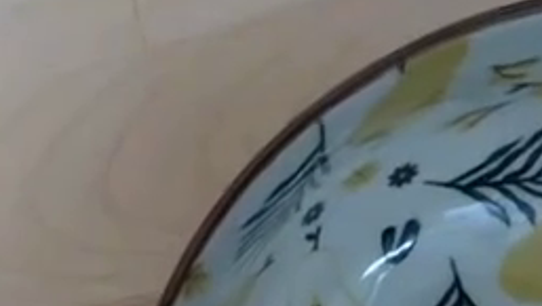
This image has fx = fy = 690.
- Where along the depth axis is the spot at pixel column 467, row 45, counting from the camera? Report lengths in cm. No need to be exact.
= 9
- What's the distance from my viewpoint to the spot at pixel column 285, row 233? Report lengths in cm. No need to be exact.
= 11
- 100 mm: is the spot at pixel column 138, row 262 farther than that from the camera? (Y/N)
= Y.
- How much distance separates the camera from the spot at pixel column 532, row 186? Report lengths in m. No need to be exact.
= 0.13
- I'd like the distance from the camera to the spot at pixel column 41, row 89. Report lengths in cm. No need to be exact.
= 13
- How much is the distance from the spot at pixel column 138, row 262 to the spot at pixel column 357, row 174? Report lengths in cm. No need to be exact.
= 5
